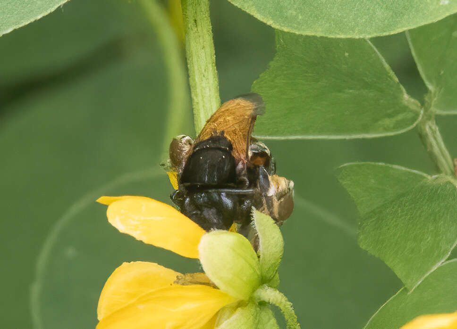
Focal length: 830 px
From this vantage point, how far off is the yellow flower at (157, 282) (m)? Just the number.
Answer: 0.08
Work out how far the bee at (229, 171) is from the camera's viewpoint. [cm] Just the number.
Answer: 8
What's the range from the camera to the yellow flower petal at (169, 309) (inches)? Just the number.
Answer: 3
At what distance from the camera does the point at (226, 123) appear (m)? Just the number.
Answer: 0.09
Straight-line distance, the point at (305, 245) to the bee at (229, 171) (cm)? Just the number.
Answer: 6
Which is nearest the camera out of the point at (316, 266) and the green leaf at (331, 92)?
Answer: green leaf at (331, 92)
